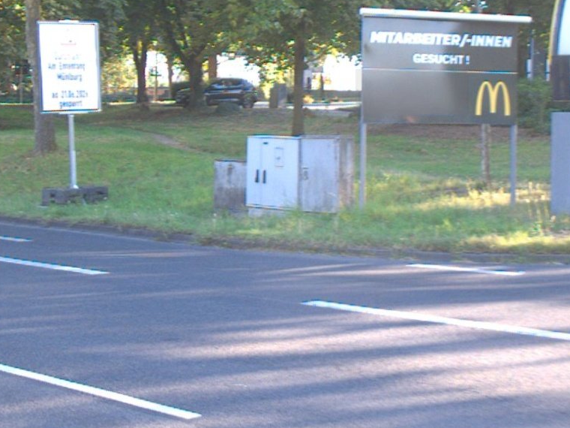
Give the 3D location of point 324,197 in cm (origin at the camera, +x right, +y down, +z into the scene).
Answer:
(59, -23, 1836)

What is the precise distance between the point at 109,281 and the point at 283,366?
4.92m

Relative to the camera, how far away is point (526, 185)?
21.0 metres

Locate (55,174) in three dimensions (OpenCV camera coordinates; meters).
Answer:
(-5.14, -0.84, 26.99)

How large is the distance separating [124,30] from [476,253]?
3894cm

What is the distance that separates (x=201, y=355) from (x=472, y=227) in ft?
27.4

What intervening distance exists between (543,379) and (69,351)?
10.8 feet

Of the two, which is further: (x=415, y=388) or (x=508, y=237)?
(x=508, y=237)

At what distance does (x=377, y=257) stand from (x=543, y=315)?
5.45 meters

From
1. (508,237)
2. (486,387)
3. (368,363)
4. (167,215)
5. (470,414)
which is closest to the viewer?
(470,414)

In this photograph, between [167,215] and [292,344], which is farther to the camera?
[167,215]

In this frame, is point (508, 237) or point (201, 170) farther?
point (201, 170)

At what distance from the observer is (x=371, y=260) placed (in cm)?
1518

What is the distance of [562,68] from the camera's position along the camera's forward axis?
17.9m

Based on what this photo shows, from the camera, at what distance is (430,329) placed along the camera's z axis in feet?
31.6

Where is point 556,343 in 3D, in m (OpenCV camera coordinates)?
(2.00, 0.90, 9.10)

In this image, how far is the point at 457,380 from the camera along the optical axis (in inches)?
302

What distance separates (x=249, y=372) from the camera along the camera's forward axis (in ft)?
26.2

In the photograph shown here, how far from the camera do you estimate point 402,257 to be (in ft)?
51.1

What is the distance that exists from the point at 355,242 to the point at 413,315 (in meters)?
5.73

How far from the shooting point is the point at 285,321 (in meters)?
10.1

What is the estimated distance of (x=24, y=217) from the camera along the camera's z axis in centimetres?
2108

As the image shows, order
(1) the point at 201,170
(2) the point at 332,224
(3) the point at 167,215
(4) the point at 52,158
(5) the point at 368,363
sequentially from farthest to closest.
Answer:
1. (4) the point at 52,158
2. (1) the point at 201,170
3. (3) the point at 167,215
4. (2) the point at 332,224
5. (5) the point at 368,363
